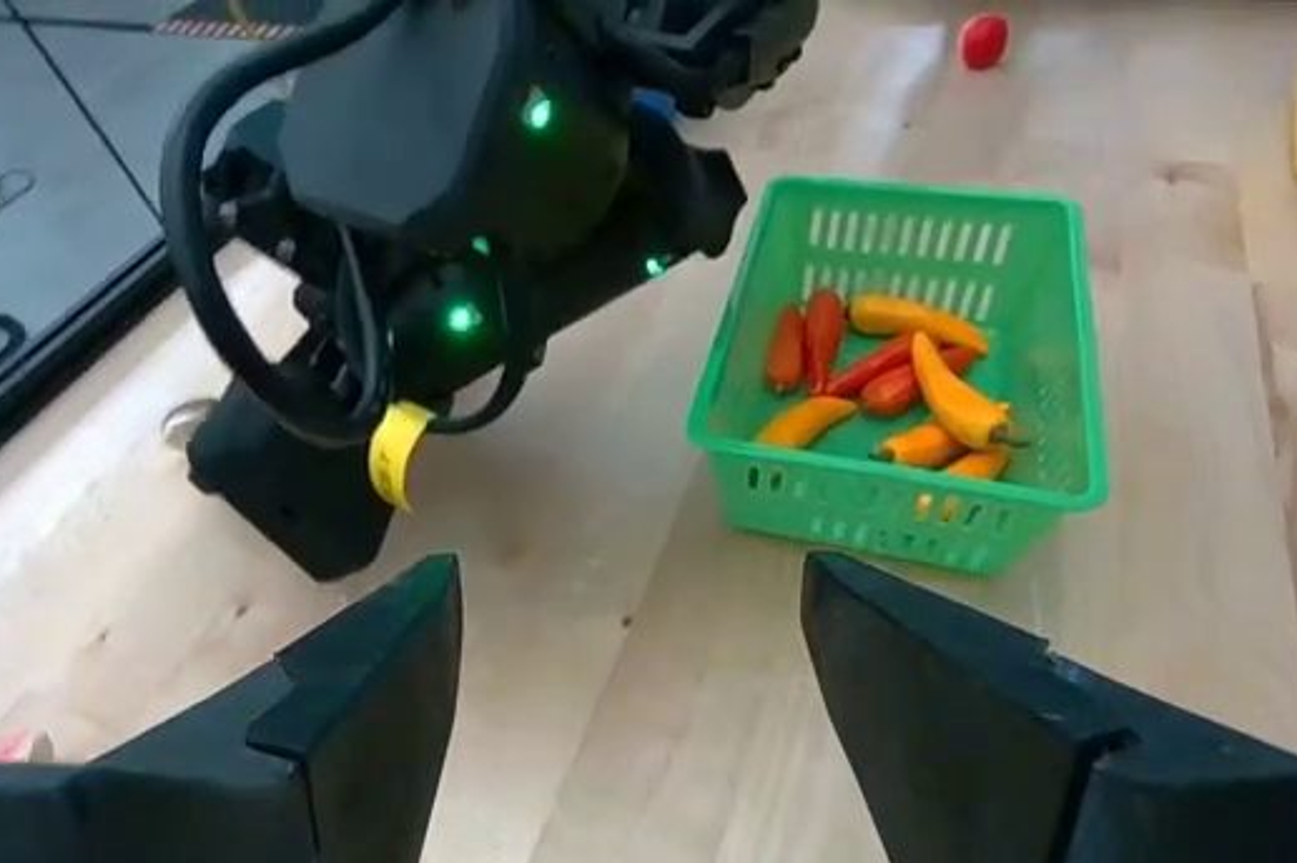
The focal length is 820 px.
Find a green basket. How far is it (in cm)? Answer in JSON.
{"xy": [974, 252], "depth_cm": 31.8}
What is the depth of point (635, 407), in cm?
33.4
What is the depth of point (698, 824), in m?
0.22
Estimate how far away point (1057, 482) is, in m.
0.24
